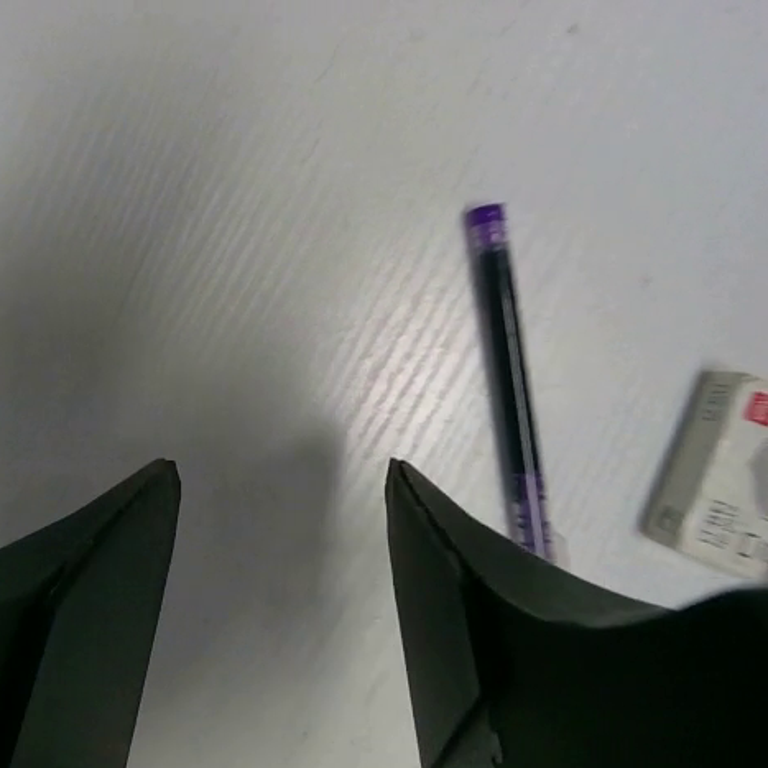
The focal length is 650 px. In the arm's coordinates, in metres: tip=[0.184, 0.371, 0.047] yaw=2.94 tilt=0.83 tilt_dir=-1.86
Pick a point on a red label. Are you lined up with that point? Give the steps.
Red label: pixel (762, 410)
Where the gripper would land if lowered straight down: (273, 455)
Gap right in the image ≈ 0.136 m
Gap up in the image ≈ 0.014 m
Image right, in the arm's axes = (cos(yaw), sin(yaw)) = (cos(2.94), sin(2.94)) = (-0.980, 0.200)
Image up, in the arm's axes = (-sin(yaw), cos(yaw)) = (-0.200, -0.980)
Move = gap right × image right + gap up × image up = 0.136 × (-0.980, 0.200) + 0.014 × (-0.200, -0.980) = (-0.136, 0.013) m
Goal = tip + move = (0.184, 0.371) + (-0.136, 0.013) = (0.048, 0.384) m
Length of the move = √((-0.136)² + 0.013²) = 0.137 m
Lined up (within 0.02 m)? 0.137 ≥ 0.02, so no
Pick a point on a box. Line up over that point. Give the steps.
Box: pixel (722, 505)
Where the gripper would land if lowered straight down: (273, 455)
Gap right in the image ≈ 0.126 m
Gap up in the image ≈ -0.013 m
Image right, in the arm's axes = (cos(yaw), sin(yaw)) = (cos(2.94), sin(2.94)) = (-0.980, 0.200)
Image up, in the arm's axes = (-sin(yaw), cos(yaw)) = (-0.200, -0.980)
Move = gap right × image right + gap up × image up = 0.126 × (-0.980, 0.200) + (-0.013) × (-0.200, -0.980) = (-0.121, 0.038) m
Goal = tip + move = (0.184, 0.371) + (-0.121, 0.038) = (0.063, 0.409) m
Length of the move = √((-0.121)² + 0.038²) = 0.127 m
Lined up already (within 0.02 m)? 0.127 ≥ 0.02, so no
